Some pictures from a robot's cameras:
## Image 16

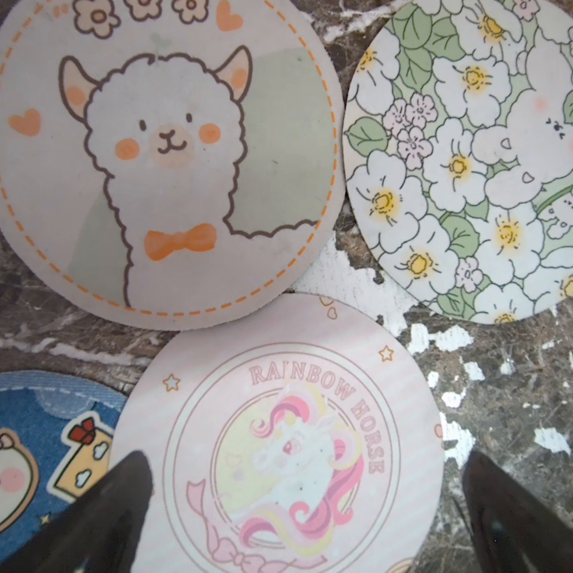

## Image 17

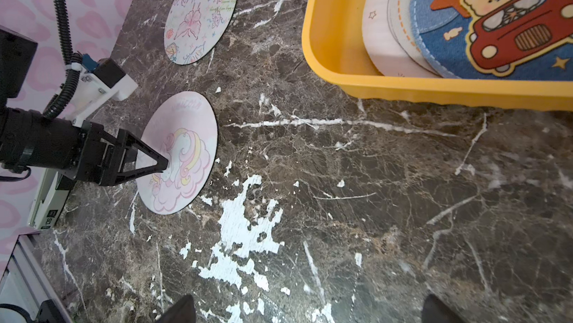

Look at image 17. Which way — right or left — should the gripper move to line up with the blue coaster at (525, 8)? right
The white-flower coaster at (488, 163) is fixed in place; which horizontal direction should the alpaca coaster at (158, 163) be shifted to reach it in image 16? right
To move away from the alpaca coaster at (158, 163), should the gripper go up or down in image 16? down
